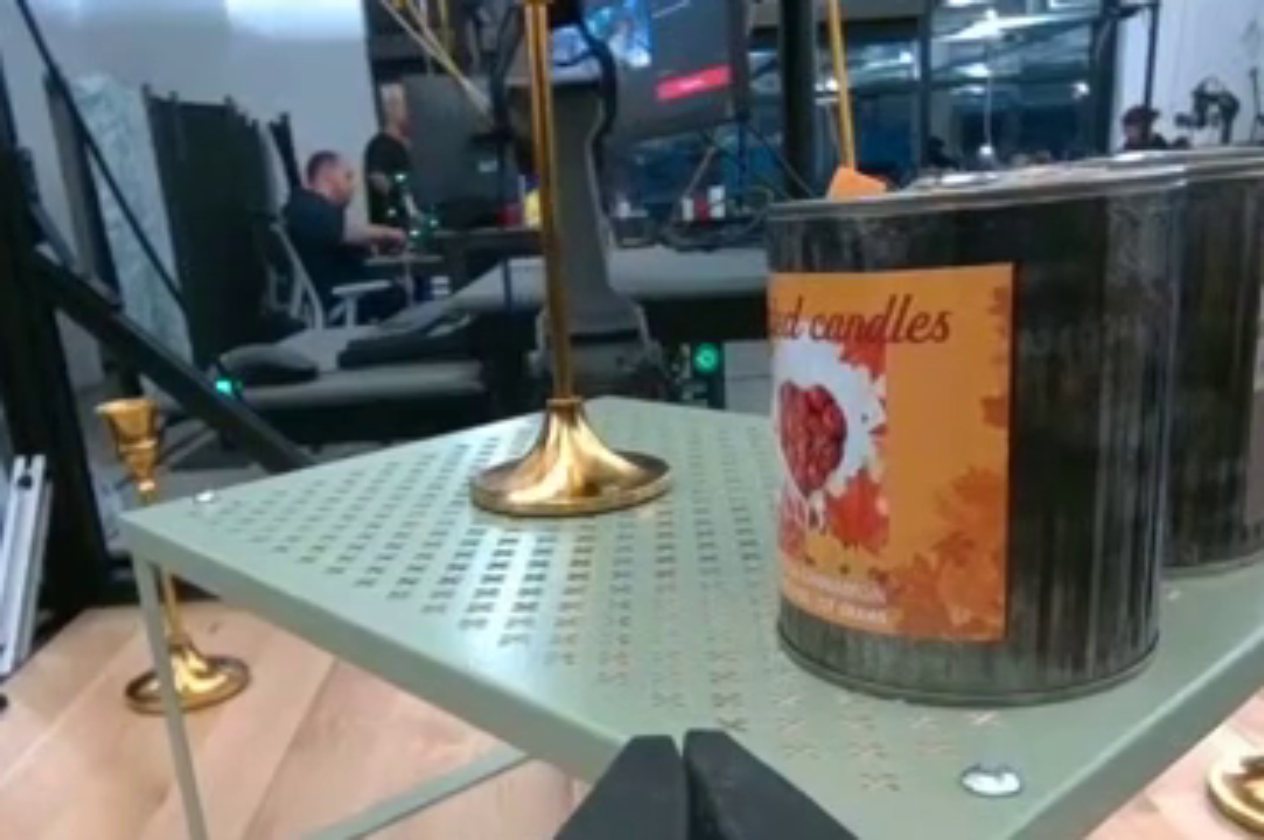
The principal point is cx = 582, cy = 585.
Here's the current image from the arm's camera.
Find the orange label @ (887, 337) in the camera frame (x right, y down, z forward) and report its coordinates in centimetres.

5.2, -4.3, 19.1

